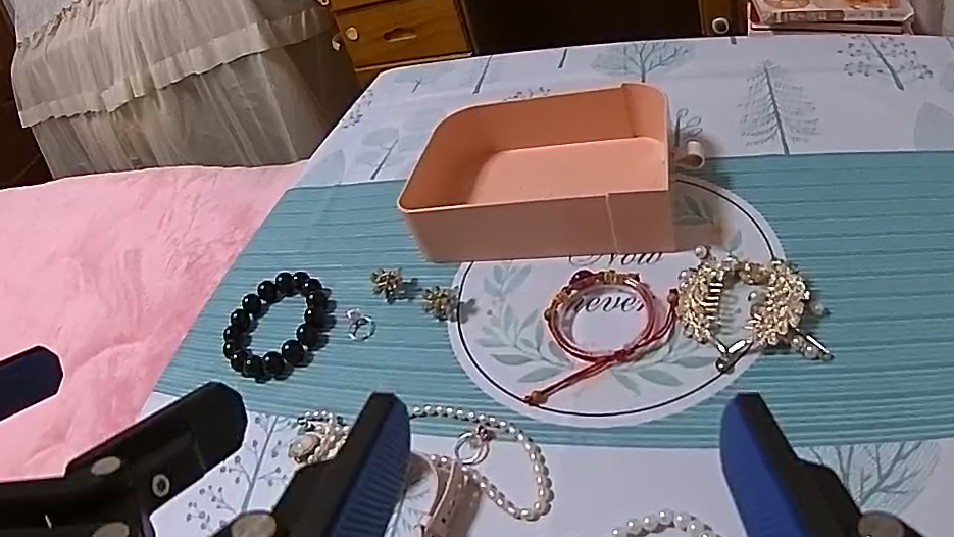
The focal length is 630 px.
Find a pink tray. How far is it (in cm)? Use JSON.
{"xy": [548, 177], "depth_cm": 46.1}
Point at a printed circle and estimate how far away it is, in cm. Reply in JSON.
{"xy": [502, 342], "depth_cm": 36.2}
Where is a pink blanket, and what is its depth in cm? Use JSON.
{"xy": [100, 269], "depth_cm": 78.0}
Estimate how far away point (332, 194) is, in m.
0.525
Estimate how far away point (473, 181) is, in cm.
47.6
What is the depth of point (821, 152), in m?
0.427
